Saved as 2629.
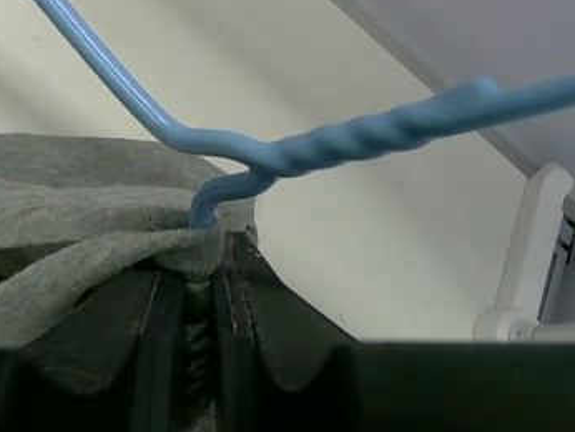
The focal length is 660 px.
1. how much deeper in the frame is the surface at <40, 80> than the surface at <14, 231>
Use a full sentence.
Along the depth axis, the surface at <40, 80> lies beyond the surface at <14, 231> by 27.5 cm.
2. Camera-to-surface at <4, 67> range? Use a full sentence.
The z-distance from the camera to the surface at <4, 67> is 40.7 cm.
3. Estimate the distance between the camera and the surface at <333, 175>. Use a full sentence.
The picture puts the surface at <333, 175> at a depth of 54.0 cm.
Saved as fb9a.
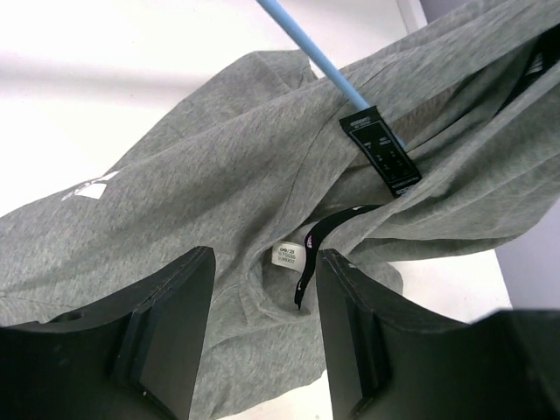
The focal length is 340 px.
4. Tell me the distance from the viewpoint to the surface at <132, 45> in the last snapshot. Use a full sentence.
In camera coordinates, the surface at <132, 45> in the last snapshot has a depth of 32.6 cm.
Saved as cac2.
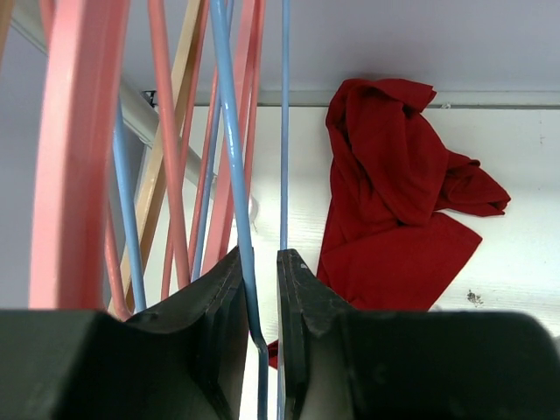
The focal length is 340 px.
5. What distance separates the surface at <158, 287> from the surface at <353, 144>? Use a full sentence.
The direct distance between the surface at <158, 287> and the surface at <353, 144> works out to 33.7 cm.
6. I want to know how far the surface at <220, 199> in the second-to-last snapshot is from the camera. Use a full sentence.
The distance from the camera to the surface at <220, 199> in the second-to-last snapshot is 19.0 cm.
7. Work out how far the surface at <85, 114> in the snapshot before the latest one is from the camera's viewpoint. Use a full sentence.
Along the camera's viewing axis, the surface at <85, 114> in the snapshot before the latest one is 29.1 cm out.
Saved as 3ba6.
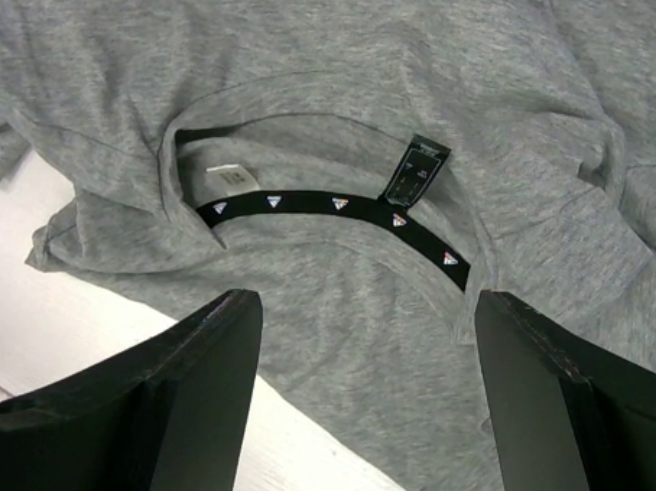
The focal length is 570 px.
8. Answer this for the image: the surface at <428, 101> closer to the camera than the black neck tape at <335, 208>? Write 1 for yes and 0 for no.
1
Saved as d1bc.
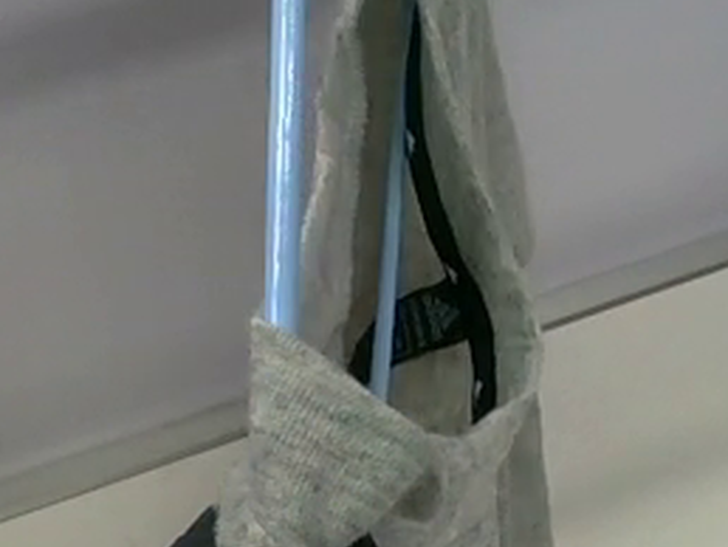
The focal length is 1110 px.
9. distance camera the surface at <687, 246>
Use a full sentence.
The distance from the camera to the surface at <687, 246> is 71.2 cm.
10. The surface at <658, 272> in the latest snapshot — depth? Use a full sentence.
Along the camera's viewing axis, the surface at <658, 272> in the latest snapshot is 69.8 cm out.
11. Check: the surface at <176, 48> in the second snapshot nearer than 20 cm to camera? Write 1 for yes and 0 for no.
0
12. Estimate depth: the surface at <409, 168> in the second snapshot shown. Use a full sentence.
The depth of the surface at <409, 168> in the second snapshot shown is 15.5 cm.
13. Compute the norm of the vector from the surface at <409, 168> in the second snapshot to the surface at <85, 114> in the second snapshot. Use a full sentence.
The surface at <85, 114> in the second snapshot lies at a distance from the surface at <409, 168> in the second snapshot of about 27.1 cm.
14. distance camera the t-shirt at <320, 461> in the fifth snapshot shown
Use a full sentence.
The t-shirt at <320, 461> in the fifth snapshot shown lies at roughly 11.1 cm from the camera.
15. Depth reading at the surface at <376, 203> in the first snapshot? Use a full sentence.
Measured from the camera, the surface at <376, 203> in the first snapshot is 55.6 cm away.
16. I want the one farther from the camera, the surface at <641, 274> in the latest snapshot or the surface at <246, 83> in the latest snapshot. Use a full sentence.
Of the surface at <641, 274> in the latest snapshot and the surface at <246, 83> in the latest snapshot, the more distant from the viewpoint is the surface at <641, 274> in the latest snapshot.
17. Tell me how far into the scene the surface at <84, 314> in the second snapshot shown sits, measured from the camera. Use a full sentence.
The surface at <84, 314> in the second snapshot shown lies at roughly 7.4 cm from the camera.
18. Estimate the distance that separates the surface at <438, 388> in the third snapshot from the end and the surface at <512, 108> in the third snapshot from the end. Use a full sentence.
A string stretched from the surface at <438, 388> in the third snapshot from the end to the surface at <512, 108> in the third snapshot from the end would measure 55.5 cm.
